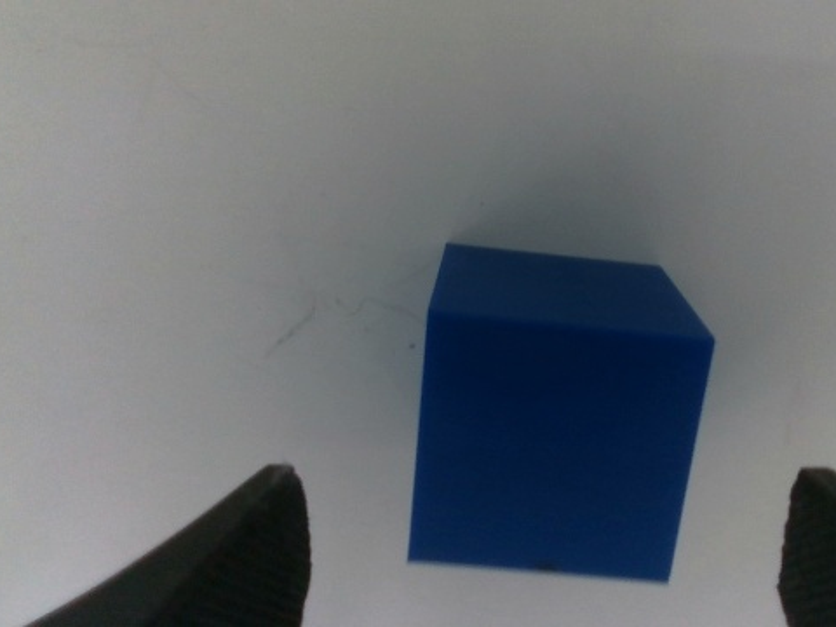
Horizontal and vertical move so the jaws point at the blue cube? Right 0.002 metres / up 0.007 metres.
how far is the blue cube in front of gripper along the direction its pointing About 0.023 metres.
